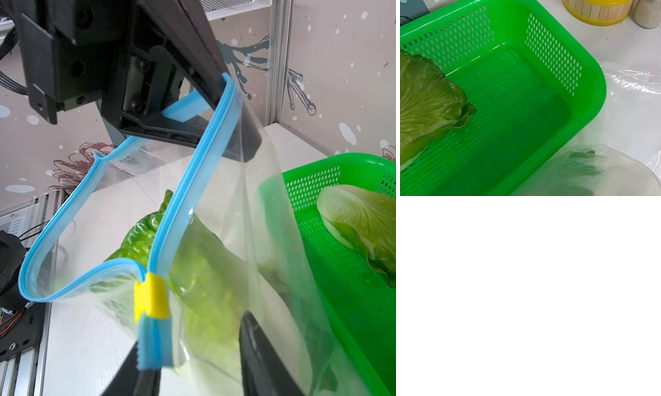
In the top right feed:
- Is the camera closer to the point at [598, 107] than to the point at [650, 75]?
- yes
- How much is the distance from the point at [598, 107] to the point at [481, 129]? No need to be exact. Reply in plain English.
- They're about 19 cm apart.
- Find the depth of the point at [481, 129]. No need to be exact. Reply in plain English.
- Roughly 45 cm.
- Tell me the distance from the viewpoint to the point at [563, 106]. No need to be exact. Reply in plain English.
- Its depth is about 46 cm.
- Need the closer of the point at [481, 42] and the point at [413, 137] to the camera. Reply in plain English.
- the point at [413, 137]
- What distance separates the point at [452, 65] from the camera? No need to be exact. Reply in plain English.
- I'd say 49 cm.
